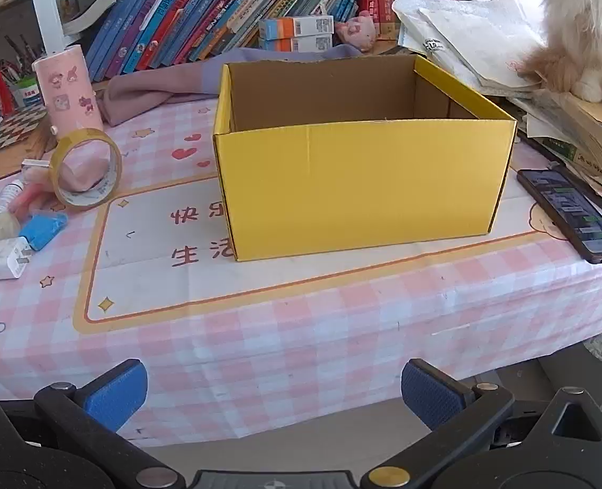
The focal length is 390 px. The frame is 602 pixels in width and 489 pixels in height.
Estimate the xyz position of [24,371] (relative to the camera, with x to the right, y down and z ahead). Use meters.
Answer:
(-0.230, 0.104, 0.260)

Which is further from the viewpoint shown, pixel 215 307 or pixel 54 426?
pixel 215 307

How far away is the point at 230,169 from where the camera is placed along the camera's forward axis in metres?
0.272

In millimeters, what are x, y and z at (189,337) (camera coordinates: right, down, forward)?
(-81, 67, 274)

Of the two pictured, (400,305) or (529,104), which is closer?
(400,305)

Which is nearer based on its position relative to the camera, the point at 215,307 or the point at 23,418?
the point at 23,418

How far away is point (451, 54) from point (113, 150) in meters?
0.519

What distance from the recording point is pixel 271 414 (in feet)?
1.187

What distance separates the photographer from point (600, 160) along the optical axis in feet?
1.272

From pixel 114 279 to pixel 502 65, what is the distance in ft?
2.090

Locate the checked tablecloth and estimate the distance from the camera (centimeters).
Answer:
(286, 319), 28.4 centimeters

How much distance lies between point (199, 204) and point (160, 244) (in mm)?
68

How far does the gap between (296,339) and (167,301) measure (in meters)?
0.106

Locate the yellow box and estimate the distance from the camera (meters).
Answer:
(360, 181), 0.289 meters

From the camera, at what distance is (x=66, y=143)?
1.208 feet

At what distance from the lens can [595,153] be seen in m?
0.397

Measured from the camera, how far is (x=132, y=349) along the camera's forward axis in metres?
0.269

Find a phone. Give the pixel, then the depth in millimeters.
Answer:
(572,213), 360 millimeters

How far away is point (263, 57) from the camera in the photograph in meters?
0.687

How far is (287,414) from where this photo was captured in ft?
1.210
